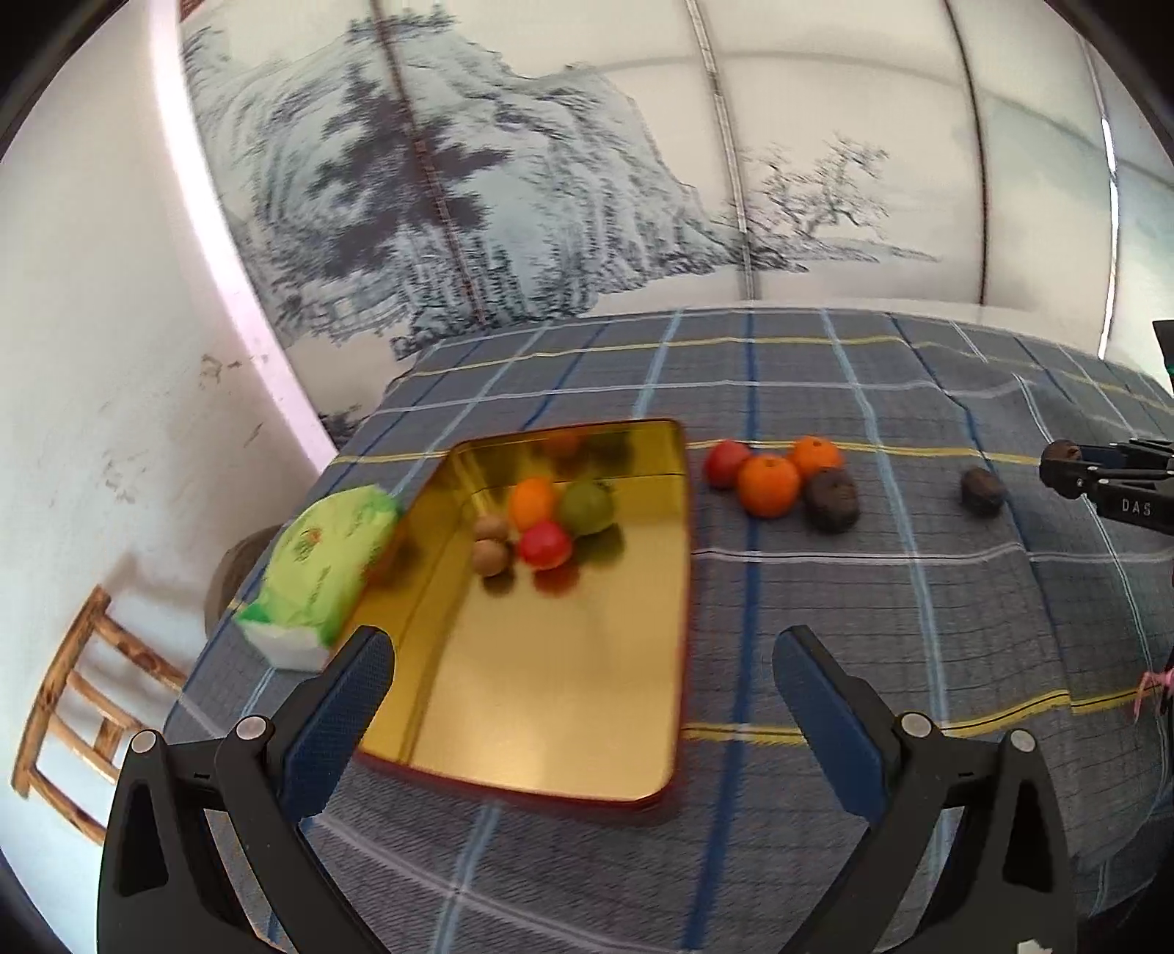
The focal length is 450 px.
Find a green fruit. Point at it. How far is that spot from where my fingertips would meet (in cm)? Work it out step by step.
Where the fingertips would meet: at (583, 616), depth ≈ 13.1 cm
Green fruit: at (585, 511), depth ≈ 28.0 cm
Ahead = object depth − fingertip depth = 28.0 − 13.1 = 14.9 cm
Right of the fingertips ≈ 0.1 cm
Down from the fingertips ≈ -2.7 cm
Distance = √(ahead² + right² + down²) = √(14.9² + 0.1² + (-2.7)²) = 15.1 cm
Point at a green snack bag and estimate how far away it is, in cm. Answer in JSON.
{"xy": [312, 584], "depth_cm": 24.4}
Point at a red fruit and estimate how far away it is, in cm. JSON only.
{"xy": [723, 461], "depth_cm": 28.9}
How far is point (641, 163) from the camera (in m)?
0.58
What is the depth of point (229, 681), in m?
0.26
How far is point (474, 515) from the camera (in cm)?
34.4
